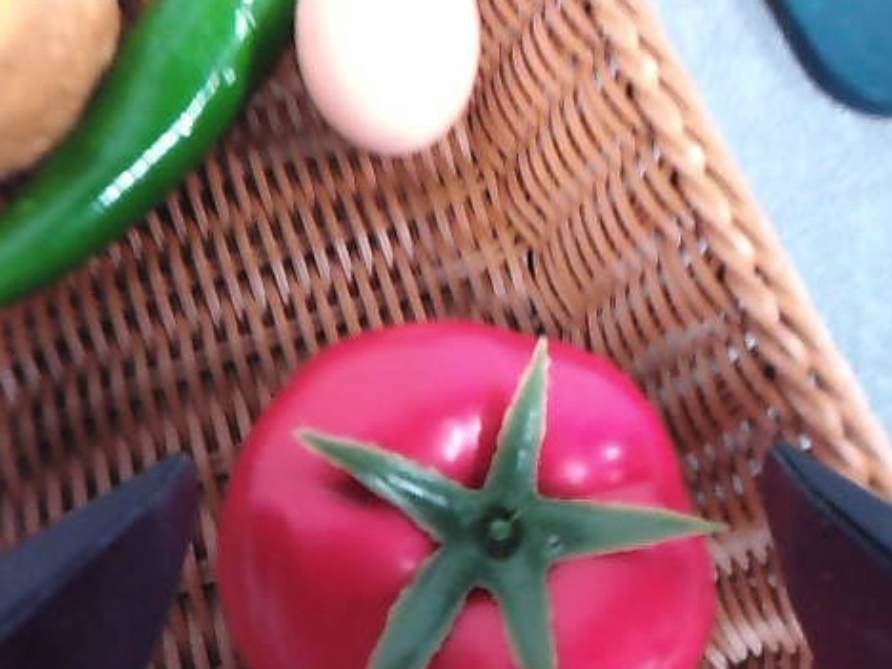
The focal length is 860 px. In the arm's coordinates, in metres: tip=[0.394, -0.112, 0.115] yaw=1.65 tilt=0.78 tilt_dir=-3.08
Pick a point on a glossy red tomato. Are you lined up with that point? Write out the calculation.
Glossy red tomato: pixel (469, 538)
Going straight down, the gripper lands at: (489, 479)
Error right in the image ≈ -0.003 m
Error up in the image ≈ -0.008 m
Image right, in the arm's axes = (cos(yaw), sin(yaw)) = (cos(1.65), sin(1.65)) = (-0.079, 0.997)
Image up, in the arm's axes = (-sin(yaw), cos(yaw)) = (-0.997, -0.079)
Move = error right · image right + error up · image up = -0.003 · (-0.079, 0.997) + (-0.008) · (-0.997, -0.079) = (0.008, -0.002) m
Target = tip + move = (0.394, -0.112) + (0.008, -0.002) = (0.402, -0.114) m
Distance to move = √(0.008² + (-0.002)²) = 0.008 m
Lined up (within 0.02 m)? 0.008 < 0.02, so yes
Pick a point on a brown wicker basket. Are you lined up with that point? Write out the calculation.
Brown wicker basket: pixel (624, 187)
Going straight down, the gripper lands at: (489, 479)
Error right in the image ≈ 0.029 m
Error up in the image ≈ 0.068 m
Image right, in the arm's axes = (cos(yaw), sin(yaw)) = (cos(1.65), sin(1.65)) = (-0.079, 0.997)
Image up, in the arm's axes = (-sin(yaw), cos(yaw)) = (-0.997, -0.079)
Move = error right · image right + error up · image up = 0.029 · (-0.079, 0.997) + 0.068 · (-0.997, -0.079) = (-0.070, 0.024) m
Target = tip + move = (0.394, -0.112) + (-0.070, 0.024) = (0.324, -0.088) m
Distance to move = √((-0.070)² + 0.024²) = 0.074 m
Lined up (within 0.02 m)? 0.074 ≥ 0.02, so no
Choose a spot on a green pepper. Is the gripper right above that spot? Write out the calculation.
Green pepper: pixel (164, 92)
Going straight down, the gripper lands at: (489, 479)
Error right in the image ≈ -0.075 m
Error up in the image ≈ 0.096 m
Image right, in the arm's axes = (cos(yaw), sin(yaw)) = (cos(1.65), sin(1.65)) = (-0.079, 0.997)
Image up, in the arm's axes = (-sin(yaw), cos(yaw)) = (-0.997, -0.079)
Move = error right · image right + error up · image up = -0.075 · (-0.079, 0.997) + 0.096 · (-0.997, -0.079) = (-0.090, -0.082) m
Target = tip + move = (0.394, -0.112) + (-0.090, -0.082) = (0.304, -0.194) m
Distance to move = √((-0.090)² + (-0.082)²) = 0.122 m
Lined up (within 0.02 m)? 0.122 ≥ 0.02, so no
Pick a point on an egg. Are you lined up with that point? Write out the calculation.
Egg: pixel (387, 29)
Going straight down, the gripper lands at: (489, 479)
Error right in the image ≈ -0.022 m
Error up in the image ≈ 0.106 m
Image right, in the arm's axes = (cos(yaw), sin(yaw)) = (cos(1.65), sin(1.65)) = (-0.079, 0.997)
Image up, in the arm's axes = (-sin(yaw), cos(yaw)) = (-0.997, -0.079)
Move = error right · image right + error up · image up = -0.022 · (-0.079, 0.997) + 0.106 · (-0.997, -0.079) = (-0.104, -0.030) m
Target = tip + move = (0.394, -0.112) + (-0.104, -0.030) = (0.290, -0.142) m
Distance to move = √((-0.104)² + (-0.030)²) = 0.108 m
Lined up (within 0.02 m)? 0.108 ≥ 0.02, so no
